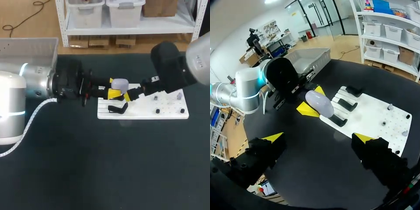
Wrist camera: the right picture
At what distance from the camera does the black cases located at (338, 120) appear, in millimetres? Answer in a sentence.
It's about 259 mm away.
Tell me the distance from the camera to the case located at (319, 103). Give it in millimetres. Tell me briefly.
140 mm.
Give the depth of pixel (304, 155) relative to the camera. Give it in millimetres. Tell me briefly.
Maybe 264 mm.
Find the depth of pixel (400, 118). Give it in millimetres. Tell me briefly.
Estimated at 193 mm.
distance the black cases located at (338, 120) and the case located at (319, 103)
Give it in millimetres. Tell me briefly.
About 143 mm apart.
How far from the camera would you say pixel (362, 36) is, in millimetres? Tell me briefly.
Roughly 1010 mm.
